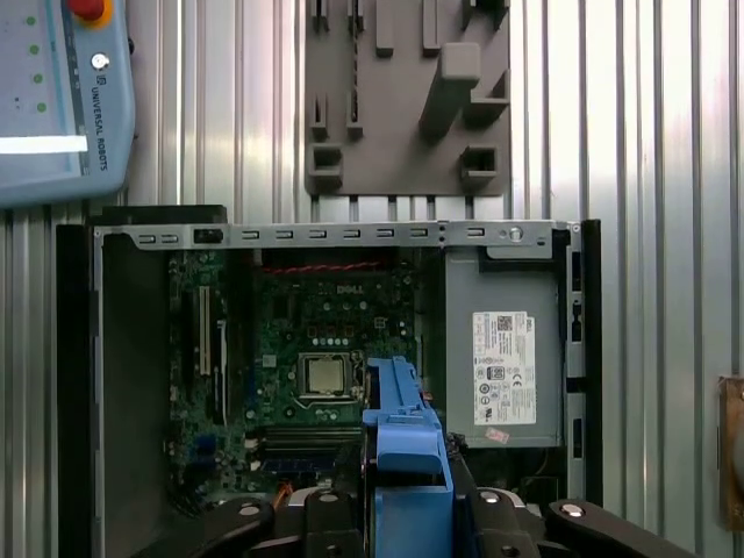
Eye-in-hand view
The vertical direction in the picture that takes the white sticker to the pendant is up.
In image terms, the vertical direction the pendant must move to reach the bracket is down.
Left/right direction to push the white sticker to the pendant: left.
Compared with the bracket, the pendant sits to the left in the photo.
the depth move for the white sticker to reach the bracket, relative to the camera, is closer
In distance from the camera, the pendant compared with the bracket is farther.
